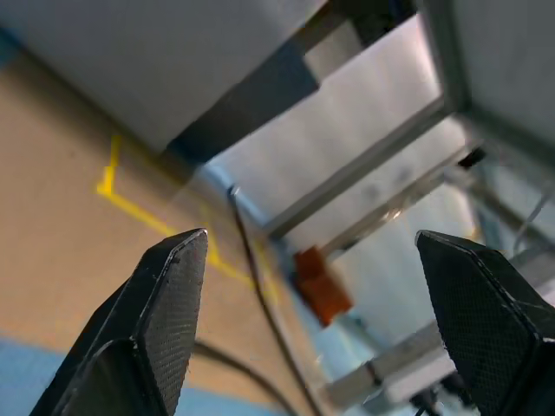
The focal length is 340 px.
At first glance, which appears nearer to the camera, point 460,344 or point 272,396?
point 460,344

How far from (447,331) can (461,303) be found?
0.034ft

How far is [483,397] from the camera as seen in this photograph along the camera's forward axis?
2.73 inches

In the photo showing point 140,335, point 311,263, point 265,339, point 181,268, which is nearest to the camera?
point 140,335

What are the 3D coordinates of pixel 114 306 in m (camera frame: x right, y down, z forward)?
(-0.030, 0.018, 0.065)

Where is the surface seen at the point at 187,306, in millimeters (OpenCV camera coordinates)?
(-22, 24, 85)

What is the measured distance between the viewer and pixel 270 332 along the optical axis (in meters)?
0.42

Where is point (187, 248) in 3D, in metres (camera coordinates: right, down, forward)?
(-0.022, 0.009, 0.085)

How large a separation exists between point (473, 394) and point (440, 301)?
2.3 cm

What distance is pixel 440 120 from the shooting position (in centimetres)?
81.9

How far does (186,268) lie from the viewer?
0.08m

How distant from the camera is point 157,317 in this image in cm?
6.5

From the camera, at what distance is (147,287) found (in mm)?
68

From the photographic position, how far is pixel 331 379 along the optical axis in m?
0.49

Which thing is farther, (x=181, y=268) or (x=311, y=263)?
(x=311, y=263)

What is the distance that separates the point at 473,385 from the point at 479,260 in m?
0.03

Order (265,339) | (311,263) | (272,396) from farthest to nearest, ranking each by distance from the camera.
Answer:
(311,263) > (265,339) > (272,396)

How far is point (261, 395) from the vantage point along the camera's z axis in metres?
0.30

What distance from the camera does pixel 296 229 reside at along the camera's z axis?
0.89m

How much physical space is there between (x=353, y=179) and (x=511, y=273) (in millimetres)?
776

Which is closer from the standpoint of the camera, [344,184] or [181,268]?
[181,268]
